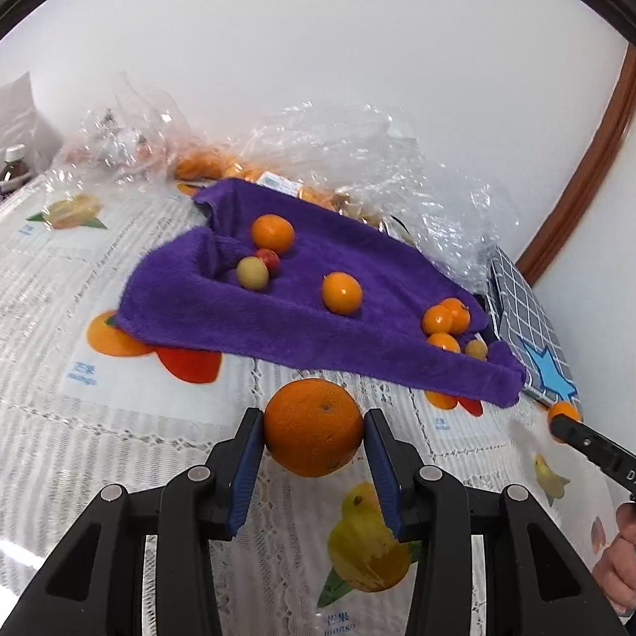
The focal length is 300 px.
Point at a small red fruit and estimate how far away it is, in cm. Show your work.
Pixel: (270, 259)
Endpoints: (260, 248), (279, 272)
Apparent size = sqrt((279 - 260)^2 + (272 - 248)^2) = 31 px
Physical size ≈ 2.5 cm
Distance from the camera = focal length * physical size / apparent size = 300 * 2.5 / 31 = 24.2 cm
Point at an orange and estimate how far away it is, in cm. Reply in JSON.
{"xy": [314, 427], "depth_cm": 10.5}
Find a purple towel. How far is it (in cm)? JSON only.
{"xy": [184, 297], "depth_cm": 15.3}
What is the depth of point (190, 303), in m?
0.155
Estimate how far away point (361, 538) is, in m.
0.128
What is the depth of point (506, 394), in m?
0.267
